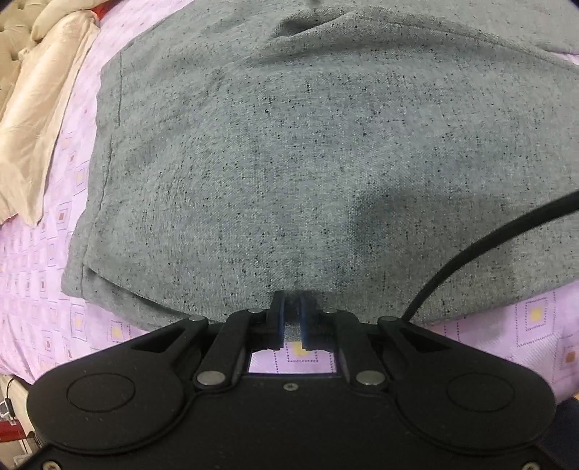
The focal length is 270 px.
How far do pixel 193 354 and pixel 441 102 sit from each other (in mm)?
171

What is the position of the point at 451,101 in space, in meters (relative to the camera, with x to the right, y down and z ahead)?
(0.090, -0.084, 0.123)

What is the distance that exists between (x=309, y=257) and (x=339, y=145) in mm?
61

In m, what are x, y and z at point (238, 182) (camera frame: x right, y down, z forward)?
(-0.031, -0.036, 0.147)

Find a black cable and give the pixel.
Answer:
(488, 246)

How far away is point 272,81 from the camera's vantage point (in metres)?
0.150

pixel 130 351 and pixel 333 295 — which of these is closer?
pixel 130 351

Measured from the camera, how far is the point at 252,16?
17.0 cm

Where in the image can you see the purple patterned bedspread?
(54,282)

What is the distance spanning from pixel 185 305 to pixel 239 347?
0.085 metres

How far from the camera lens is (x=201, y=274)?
14.6 cm

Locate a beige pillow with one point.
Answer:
(32, 119)

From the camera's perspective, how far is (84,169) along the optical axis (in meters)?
0.211

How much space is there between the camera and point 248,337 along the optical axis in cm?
8.9

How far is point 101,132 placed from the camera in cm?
20.7

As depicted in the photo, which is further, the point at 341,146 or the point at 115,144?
the point at 115,144

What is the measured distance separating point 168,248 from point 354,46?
0.563ft

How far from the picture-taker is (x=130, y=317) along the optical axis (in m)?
0.158

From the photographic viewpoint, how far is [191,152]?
0.156 meters

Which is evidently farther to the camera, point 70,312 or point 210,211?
point 70,312
